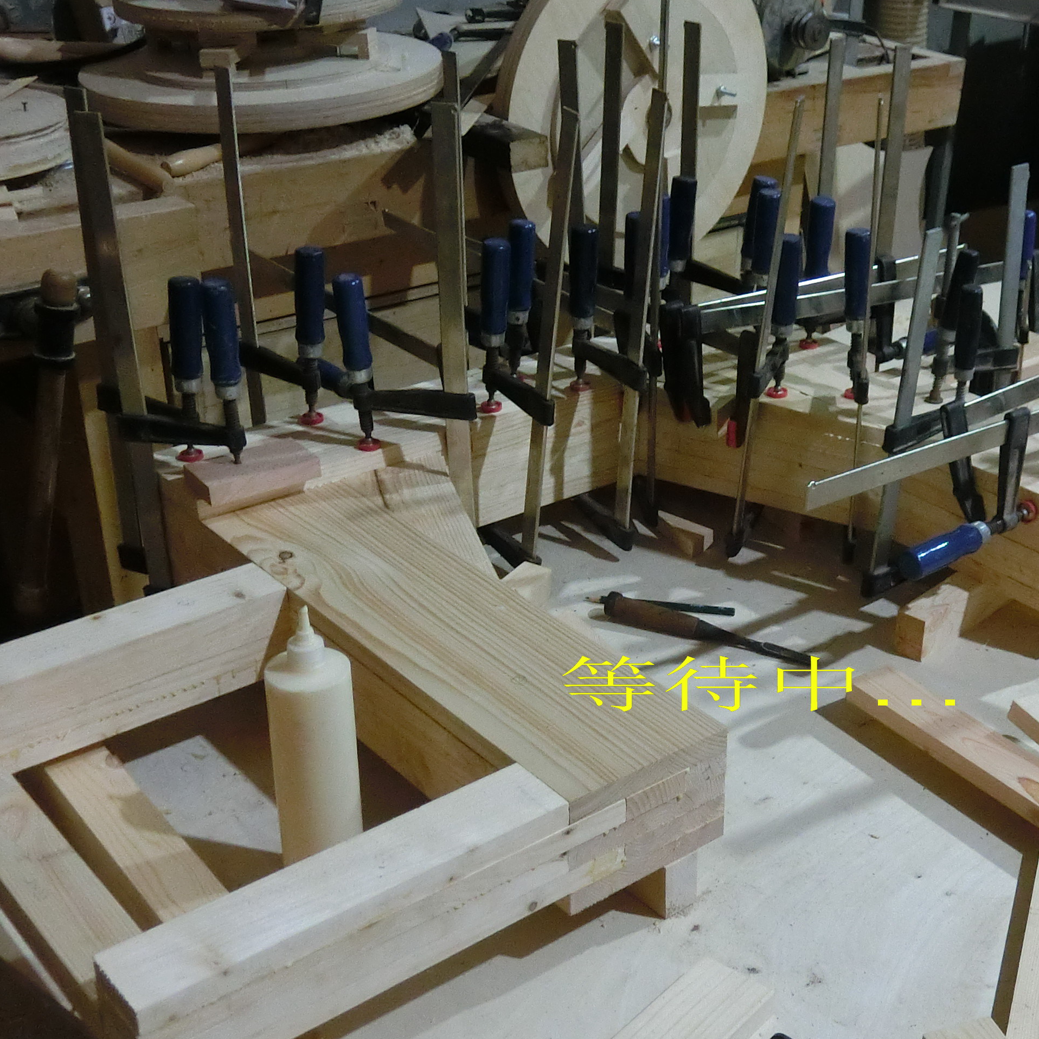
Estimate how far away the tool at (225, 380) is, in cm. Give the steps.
Edge pixels: (218, 277), (237, 460)
True size parallel to the image plane ≈ 16.6 cm
Size in pixels = sqrt((237 - 218)^2 + (460 - 277)^2) = 184 px
Focal length ≈ 1570 px
Depth = focal length * true size / size in pixels = 1570 * 16.6 / 184 = 141.6 cm
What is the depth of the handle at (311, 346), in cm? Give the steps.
Edge pixels: (309, 246), (309, 426)
True size parallel to the image plane ≈ 19.9 cm
Size in pixels = 426 - 246 = 180 px
Depth = focal length * true size / size in pixels = 1570 * 19.9 / 180 = 173.6 cm
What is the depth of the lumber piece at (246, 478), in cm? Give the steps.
Edge pixels: (191, 494), (317, 455)
True size parallel to the image plane ≈ 13.4 cm
Size in pixels = sqrt((317 - 191)^2 + (494 - 455)^2) = 132 px
Depth = focal length * true size / size in pixels = 1570 * 13.4 / 132 = 159.4 cm
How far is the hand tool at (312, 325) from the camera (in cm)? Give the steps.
Edge pixels: (308, 245), (313, 425)
True size parallel to the image plane ≈ 19.9 cm
Size in pixels = sqrt((313 - 308)^2 + (425 - 245)^2) = 180 px
Depth = focal length * true size / size in pixels = 1570 * 19.9 / 180 = 173.6 cm
